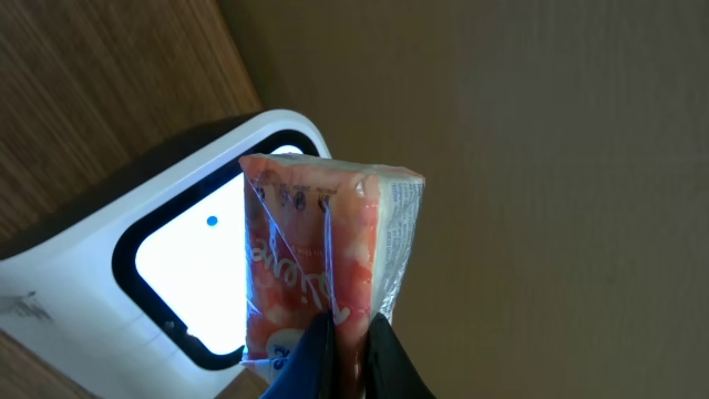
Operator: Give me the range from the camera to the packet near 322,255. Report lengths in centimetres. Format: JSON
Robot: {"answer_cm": 9}
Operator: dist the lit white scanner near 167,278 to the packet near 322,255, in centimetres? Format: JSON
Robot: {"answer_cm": 7}
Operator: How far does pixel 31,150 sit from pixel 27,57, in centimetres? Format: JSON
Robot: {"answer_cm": 4}
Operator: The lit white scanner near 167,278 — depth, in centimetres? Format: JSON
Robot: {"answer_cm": 12}
